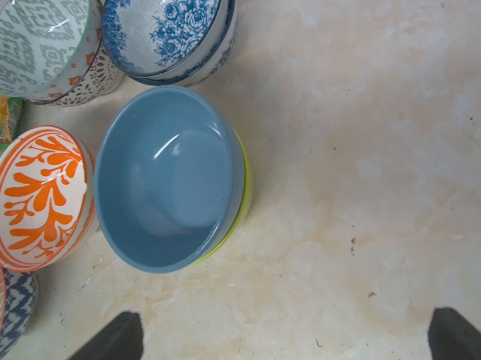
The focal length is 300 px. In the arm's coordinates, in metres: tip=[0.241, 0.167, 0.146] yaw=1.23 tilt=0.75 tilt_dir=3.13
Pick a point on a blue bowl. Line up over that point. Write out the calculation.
Blue bowl: pixel (172, 177)
Where the gripper would land: (335, 257)
Offset right in the image ≈ -0.127 m
Offset up in the image ≈ 0.056 m
Image right, in the arm's axes = (cos(yaw), sin(yaw)) = (cos(1.23), sin(1.23)) = (0.334, 0.942)
Image up, in the arm's axes = (-sin(yaw), cos(yaw)) = (-0.942, 0.334)
Move = offset right · image right + offset up · image up = -0.127 · (0.334, 0.942) + 0.056 · (-0.942, 0.334) = (-0.095, -0.101) m
Goal = tip + move = (0.241, 0.167) + (-0.095, -0.101) = (0.146, 0.066) m
Length of the move = √((-0.095)² + (-0.101)²) = 0.139 m
Lined up already (within 0.02 m)? 0.139 ≥ 0.02, so no
